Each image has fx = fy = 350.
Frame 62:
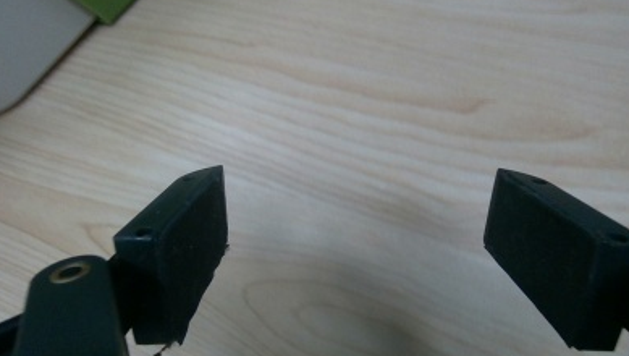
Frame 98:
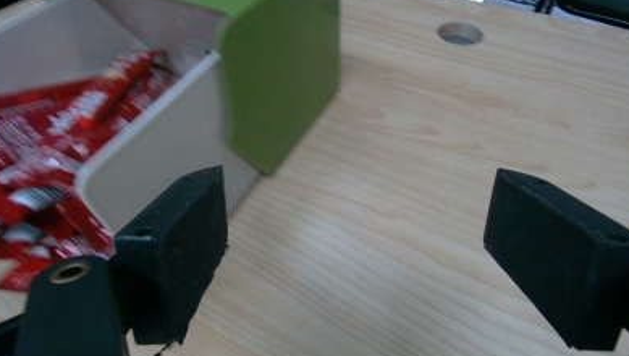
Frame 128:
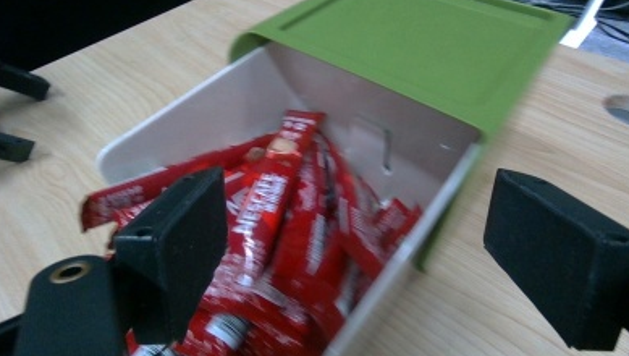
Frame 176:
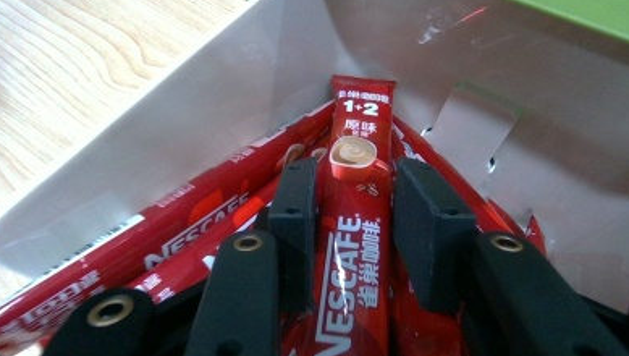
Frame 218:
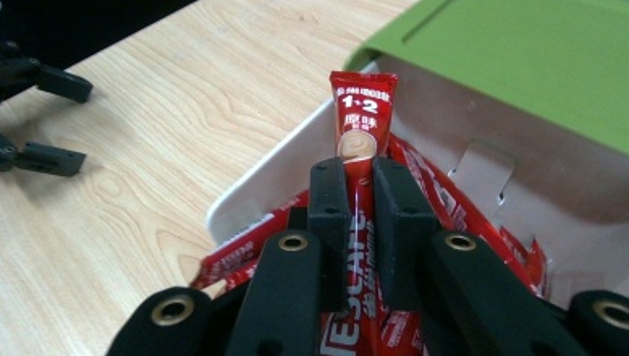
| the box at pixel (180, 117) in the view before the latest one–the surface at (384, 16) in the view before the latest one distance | 78mm |
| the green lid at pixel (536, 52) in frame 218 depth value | 155mm |
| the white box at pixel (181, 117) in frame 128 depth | 184mm |
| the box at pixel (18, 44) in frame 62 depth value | 183mm |
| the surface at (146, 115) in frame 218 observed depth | 332mm |
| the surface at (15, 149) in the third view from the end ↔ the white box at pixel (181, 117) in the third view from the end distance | 222mm |
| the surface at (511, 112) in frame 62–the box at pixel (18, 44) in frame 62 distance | 257mm |
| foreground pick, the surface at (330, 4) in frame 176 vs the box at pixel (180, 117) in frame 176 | the box at pixel (180, 117) in frame 176 |
